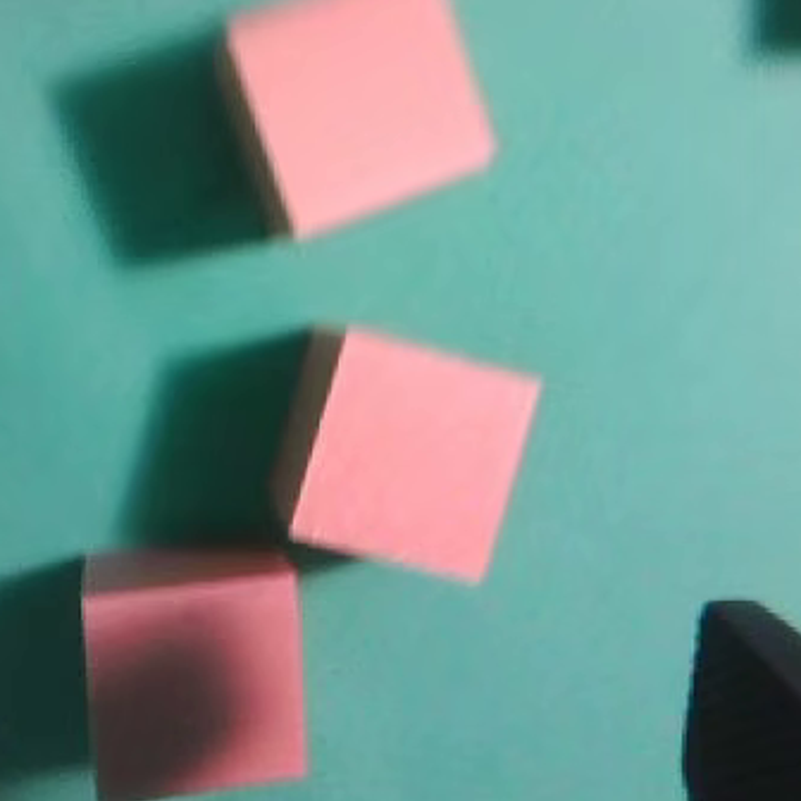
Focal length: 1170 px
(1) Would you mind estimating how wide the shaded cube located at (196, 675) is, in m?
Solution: 0.033 meters
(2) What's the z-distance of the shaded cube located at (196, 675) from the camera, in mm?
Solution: 176 millimeters
